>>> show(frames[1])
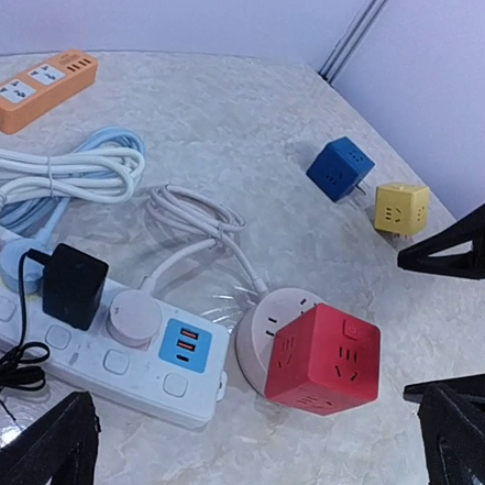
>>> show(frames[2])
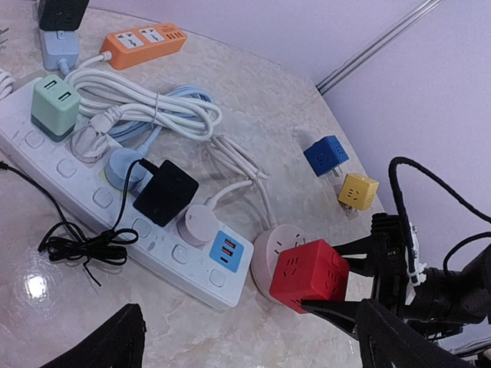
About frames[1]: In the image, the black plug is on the left.
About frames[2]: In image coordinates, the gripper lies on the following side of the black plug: right.
